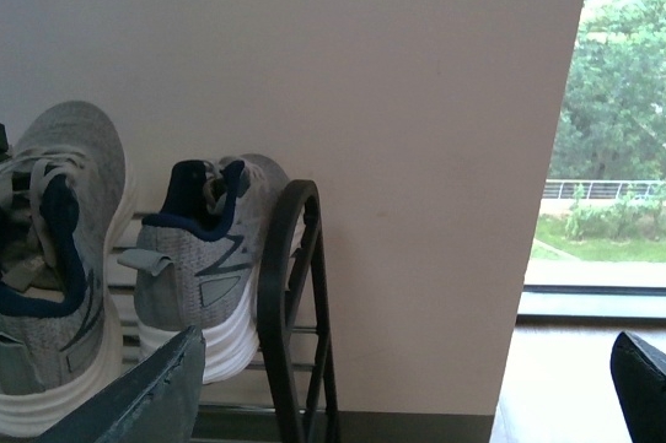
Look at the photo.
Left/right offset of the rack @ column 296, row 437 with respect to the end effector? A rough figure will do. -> 6 centimetres left
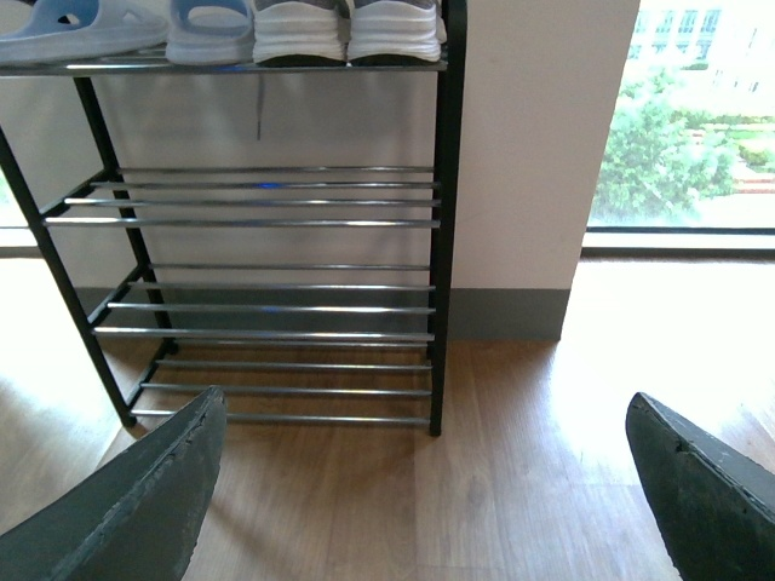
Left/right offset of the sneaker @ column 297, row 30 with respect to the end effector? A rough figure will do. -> 9 centimetres left
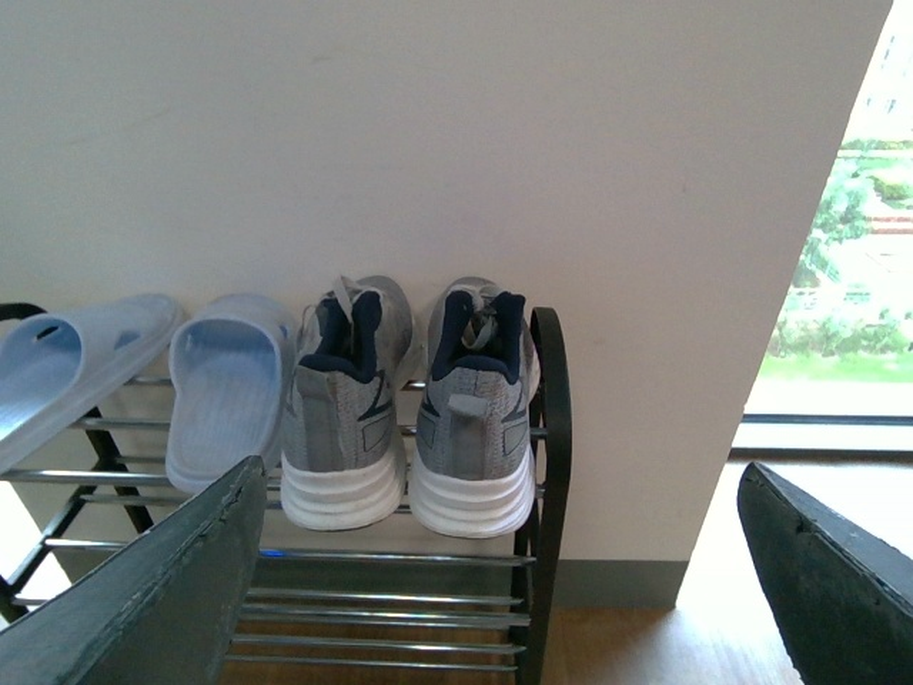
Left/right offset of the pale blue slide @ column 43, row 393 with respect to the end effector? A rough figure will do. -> 30 centimetres left
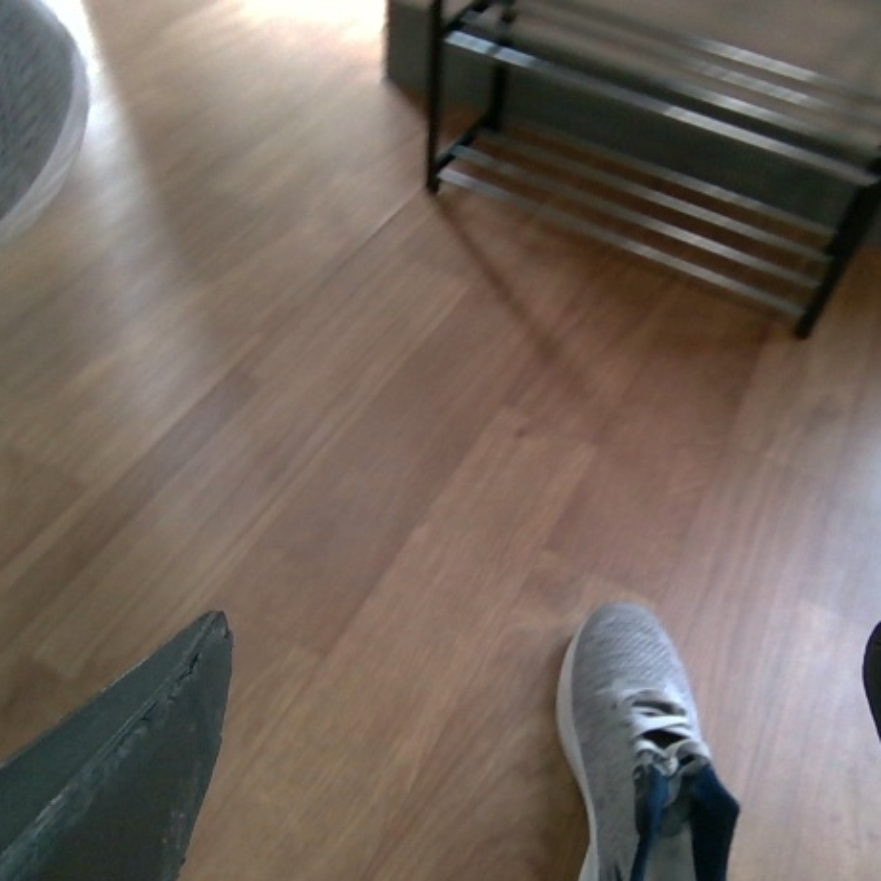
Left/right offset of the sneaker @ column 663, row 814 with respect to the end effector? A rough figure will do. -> 9 centimetres right
